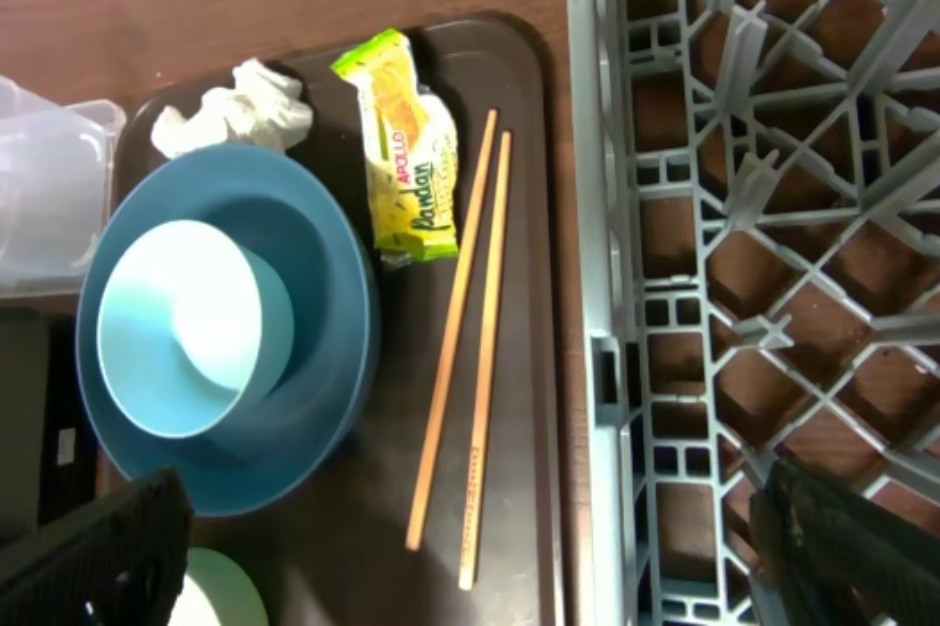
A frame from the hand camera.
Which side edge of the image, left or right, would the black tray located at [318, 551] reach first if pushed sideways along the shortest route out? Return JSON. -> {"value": "left"}
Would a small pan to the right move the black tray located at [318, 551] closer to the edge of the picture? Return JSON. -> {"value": "yes"}
